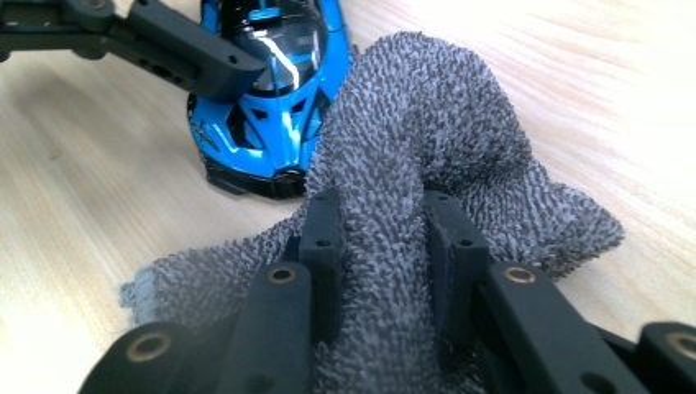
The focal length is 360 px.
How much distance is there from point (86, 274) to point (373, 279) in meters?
0.11

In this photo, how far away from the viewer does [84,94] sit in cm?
17.5

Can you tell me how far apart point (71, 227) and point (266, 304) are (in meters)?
0.12

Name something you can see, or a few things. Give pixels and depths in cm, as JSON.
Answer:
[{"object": "grey knitted cloth", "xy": [427, 123], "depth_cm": 8.6}, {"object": "car", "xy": [271, 115], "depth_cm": 12.9}]

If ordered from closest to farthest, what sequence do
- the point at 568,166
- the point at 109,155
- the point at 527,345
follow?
the point at 527,345 → the point at 568,166 → the point at 109,155

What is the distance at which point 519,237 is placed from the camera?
8.2 cm

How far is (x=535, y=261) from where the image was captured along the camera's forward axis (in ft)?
0.26

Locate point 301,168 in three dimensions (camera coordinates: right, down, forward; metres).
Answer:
(-0.016, -0.010, 0.125)

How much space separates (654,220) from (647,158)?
26mm

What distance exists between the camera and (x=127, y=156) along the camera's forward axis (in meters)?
0.15

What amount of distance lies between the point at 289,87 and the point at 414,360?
10.2 cm

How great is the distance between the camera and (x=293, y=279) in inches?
2.50

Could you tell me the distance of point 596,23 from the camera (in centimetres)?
16.9

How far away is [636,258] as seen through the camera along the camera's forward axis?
0.12 meters

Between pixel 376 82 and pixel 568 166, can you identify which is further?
pixel 568 166

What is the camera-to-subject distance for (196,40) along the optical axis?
0.11 metres

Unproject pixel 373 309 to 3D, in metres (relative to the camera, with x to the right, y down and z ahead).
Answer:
(0.005, 0.022, 0.071)

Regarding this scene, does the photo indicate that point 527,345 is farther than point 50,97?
No
